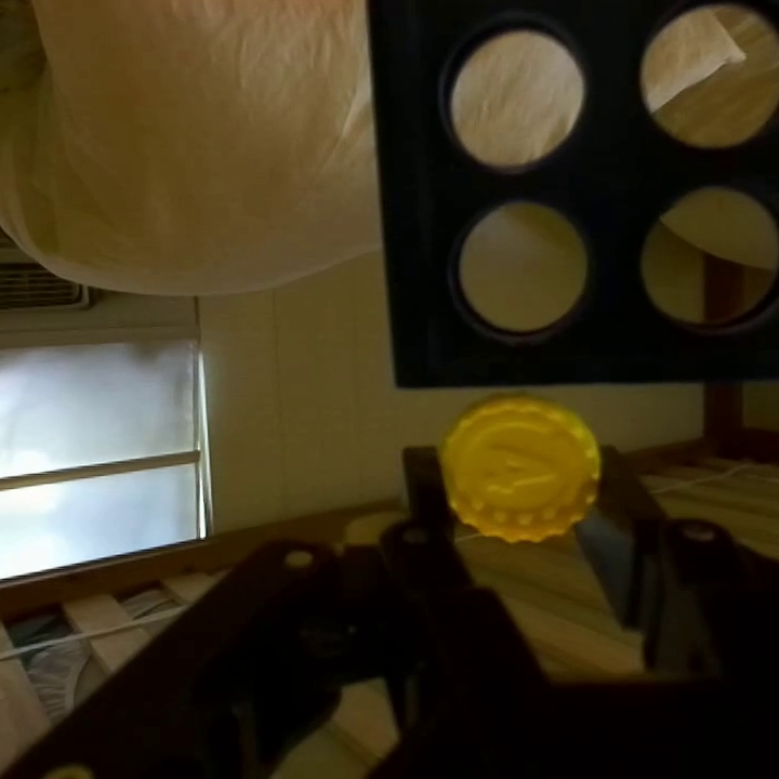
Measured across, the yellow chip comes to 3.1 centimeters.
As the crow flies, the board near (617, 196) to the yellow chip near (518, 467) is 5.4 centimeters.
